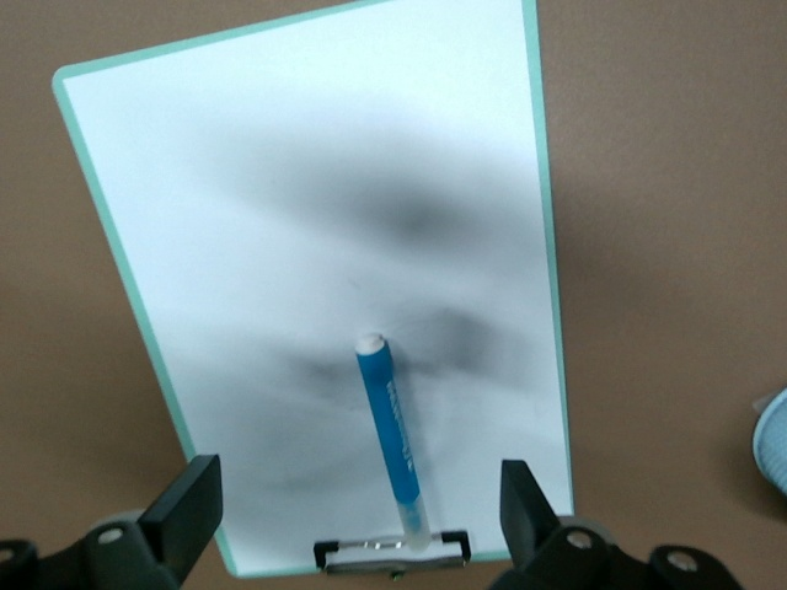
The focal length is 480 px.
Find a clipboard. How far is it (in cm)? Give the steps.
Location: (246, 246)
Edge pixels: (132, 306), (556, 272)
Size in the image = √((556 - 132)² + (306 - 272)²) = 425 px
Real size ≈ 22.2 cm
Depth = focal length × real size / size in the image = 480 × 22.2 / 425 = 25.1 cm
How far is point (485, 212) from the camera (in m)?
0.23
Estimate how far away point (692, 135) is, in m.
0.21
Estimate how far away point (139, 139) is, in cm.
22.7
